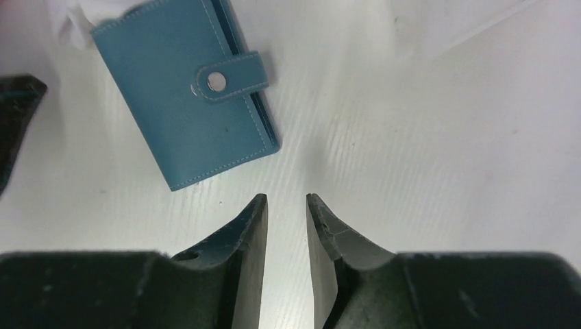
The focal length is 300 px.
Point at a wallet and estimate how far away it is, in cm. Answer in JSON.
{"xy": [190, 80], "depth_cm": 17.1}
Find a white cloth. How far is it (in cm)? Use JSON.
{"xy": [75, 15], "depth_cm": 16.4}
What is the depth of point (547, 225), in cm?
20.7
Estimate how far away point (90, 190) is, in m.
0.21
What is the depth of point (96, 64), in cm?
18.6
